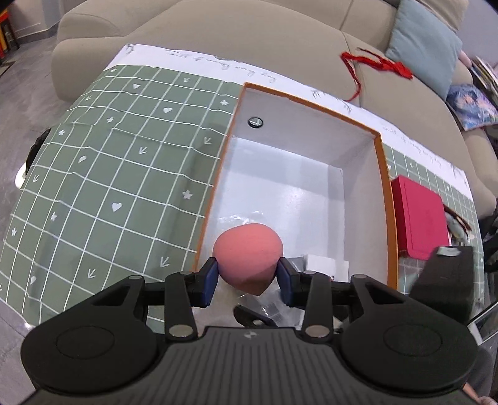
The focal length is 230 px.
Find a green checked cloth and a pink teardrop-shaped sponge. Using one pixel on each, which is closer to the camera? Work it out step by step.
Green checked cloth: pixel (109, 174), depth ≈ 29.7 cm
Pink teardrop-shaped sponge: pixel (247, 261), depth ≈ 14.1 cm
Depths: 14.1 < 29.7
Closer to the camera: pink teardrop-shaped sponge
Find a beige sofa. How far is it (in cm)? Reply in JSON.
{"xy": [249, 40], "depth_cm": 53.3}
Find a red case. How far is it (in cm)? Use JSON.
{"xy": [420, 224], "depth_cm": 24.8}
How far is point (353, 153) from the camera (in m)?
0.351
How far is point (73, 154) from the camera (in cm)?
29.2
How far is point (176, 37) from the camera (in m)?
0.486
